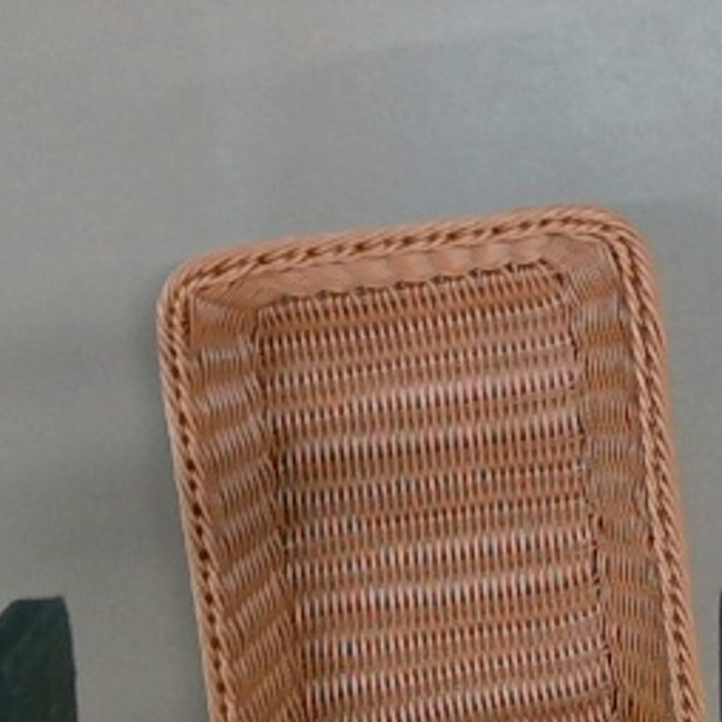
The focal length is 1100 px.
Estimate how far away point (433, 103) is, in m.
0.592
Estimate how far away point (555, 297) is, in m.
0.593
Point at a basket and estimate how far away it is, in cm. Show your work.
Pixel: (186, 490)
Edges: (195, 590), (681, 532)
Span in the image = √((681 − 195)² + (590 − 532)²) = 489 px
Physical span ≈ 24.2 cm
Depth = focal length × physical span ÷ span in the image = 1100 × 24.2 ÷ 489 = 54.4 cm
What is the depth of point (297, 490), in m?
0.598
